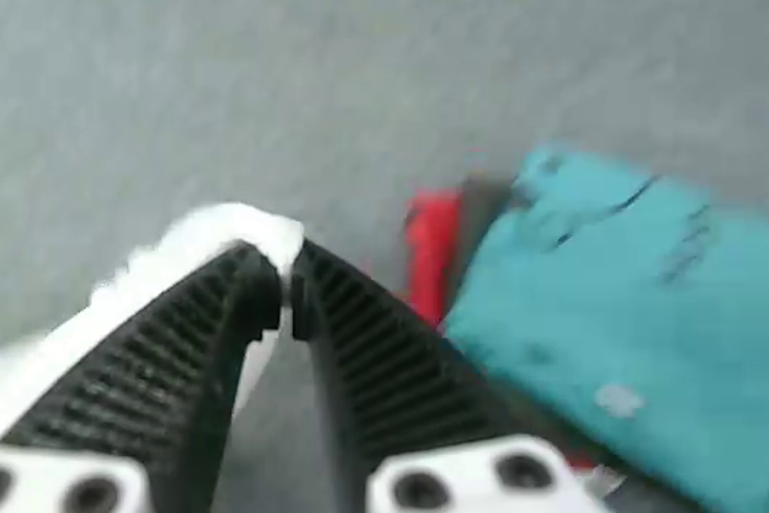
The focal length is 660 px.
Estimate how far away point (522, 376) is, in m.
0.31
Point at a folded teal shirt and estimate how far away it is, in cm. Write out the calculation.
Position in the image: (615, 308)
Endpoints: (601, 442), (732, 209)
Apparent span = sqrt((732 - 601)^2 + (442 - 209)^2) = 267 px
True span: about 13.3 cm
Depth = focal length * true span / apparent span = 660 * 13.3 / 267 = 32.9 cm
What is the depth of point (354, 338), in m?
0.11
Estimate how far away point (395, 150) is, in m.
0.43
